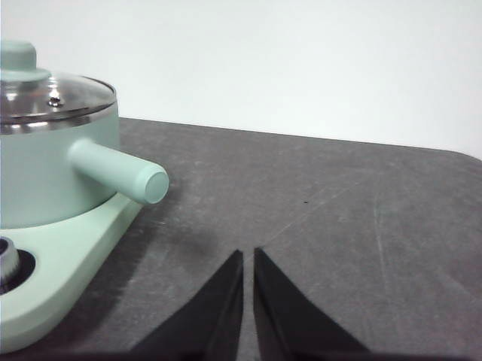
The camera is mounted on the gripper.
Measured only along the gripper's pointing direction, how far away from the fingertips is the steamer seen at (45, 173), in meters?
0.148m
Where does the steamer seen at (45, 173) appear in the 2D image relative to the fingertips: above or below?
above
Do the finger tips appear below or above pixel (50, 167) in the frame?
below
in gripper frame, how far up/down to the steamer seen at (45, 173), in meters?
0.020m down
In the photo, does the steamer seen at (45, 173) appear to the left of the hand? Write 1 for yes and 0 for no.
1
